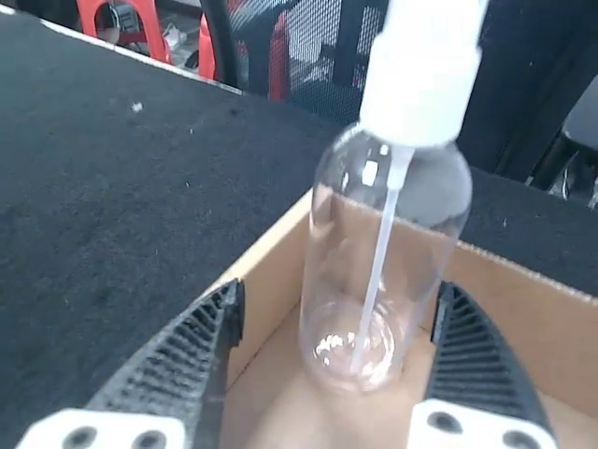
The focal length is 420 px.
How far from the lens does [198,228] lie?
0.233m

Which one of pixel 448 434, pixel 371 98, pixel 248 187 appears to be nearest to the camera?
pixel 448 434

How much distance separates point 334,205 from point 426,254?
0.029m

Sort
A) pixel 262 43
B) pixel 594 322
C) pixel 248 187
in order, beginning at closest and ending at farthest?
pixel 594 322 < pixel 248 187 < pixel 262 43

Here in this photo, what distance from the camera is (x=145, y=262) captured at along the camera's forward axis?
0.215 metres

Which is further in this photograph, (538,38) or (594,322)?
(538,38)

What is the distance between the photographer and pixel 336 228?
0.388 feet

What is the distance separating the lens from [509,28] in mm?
380

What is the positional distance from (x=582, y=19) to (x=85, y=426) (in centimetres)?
43.2

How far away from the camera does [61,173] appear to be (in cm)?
26.2

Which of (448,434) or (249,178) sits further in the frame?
(249,178)

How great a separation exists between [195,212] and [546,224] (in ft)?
0.654

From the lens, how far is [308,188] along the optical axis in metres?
0.259

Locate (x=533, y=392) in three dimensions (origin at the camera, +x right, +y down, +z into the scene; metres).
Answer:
(0.048, 0.035, 0.085)

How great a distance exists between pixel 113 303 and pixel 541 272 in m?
0.212

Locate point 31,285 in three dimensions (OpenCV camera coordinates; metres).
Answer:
(-0.125, 0.031, 0.203)

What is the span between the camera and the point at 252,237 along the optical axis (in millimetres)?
229

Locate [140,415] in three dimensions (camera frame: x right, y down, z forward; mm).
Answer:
(-27, 34, 74)

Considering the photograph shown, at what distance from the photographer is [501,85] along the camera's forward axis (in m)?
0.421

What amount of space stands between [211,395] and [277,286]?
0.077m

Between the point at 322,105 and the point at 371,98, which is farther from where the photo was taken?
the point at 322,105

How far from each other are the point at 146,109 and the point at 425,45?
27.0cm

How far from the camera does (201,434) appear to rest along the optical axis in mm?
80
